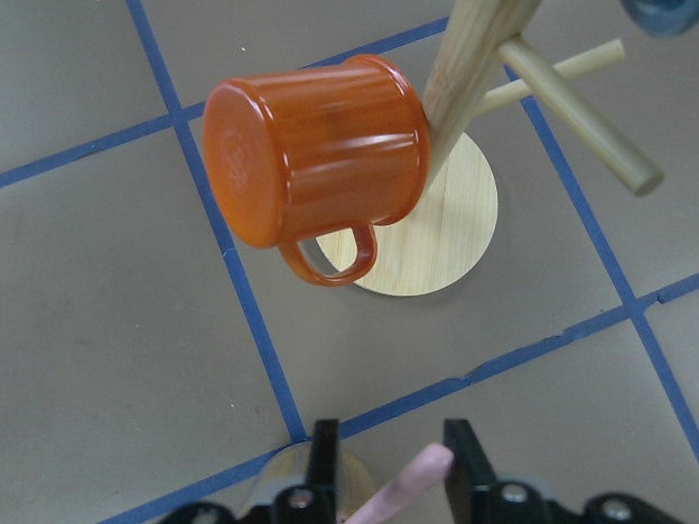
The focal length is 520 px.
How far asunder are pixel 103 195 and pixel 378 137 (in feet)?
0.779

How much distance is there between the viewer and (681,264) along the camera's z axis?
35.9 centimetres

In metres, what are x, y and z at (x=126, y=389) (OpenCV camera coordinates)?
(-0.144, 0.082, 0.336)

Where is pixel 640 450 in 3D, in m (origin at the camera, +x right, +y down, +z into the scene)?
(0.190, 0.123, 0.337)

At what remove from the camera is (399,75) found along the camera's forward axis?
211mm

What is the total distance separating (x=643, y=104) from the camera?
14.88 inches

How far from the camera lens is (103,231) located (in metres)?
0.352

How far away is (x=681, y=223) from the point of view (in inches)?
14.31

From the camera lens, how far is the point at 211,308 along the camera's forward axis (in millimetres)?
346

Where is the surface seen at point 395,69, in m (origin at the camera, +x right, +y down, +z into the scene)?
(0.019, -0.079, 0.213)

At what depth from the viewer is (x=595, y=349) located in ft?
1.140

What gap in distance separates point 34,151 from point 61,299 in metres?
0.106

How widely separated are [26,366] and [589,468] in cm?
37.0

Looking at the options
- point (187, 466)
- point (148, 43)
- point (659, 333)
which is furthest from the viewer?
point (148, 43)

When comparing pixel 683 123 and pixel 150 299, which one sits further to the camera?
pixel 683 123

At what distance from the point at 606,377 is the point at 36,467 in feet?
1.219

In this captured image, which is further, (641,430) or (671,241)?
(671,241)

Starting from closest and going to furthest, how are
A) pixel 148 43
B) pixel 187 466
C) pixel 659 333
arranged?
pixel 187 466 → pixel 659 333 → pixel 148 43

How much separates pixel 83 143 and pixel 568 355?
1.184ft

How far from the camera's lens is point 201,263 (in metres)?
0.351

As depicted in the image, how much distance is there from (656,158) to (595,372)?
0.161 metres

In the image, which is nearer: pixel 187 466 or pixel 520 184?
pixel 187 466

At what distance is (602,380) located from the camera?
34.4 cm
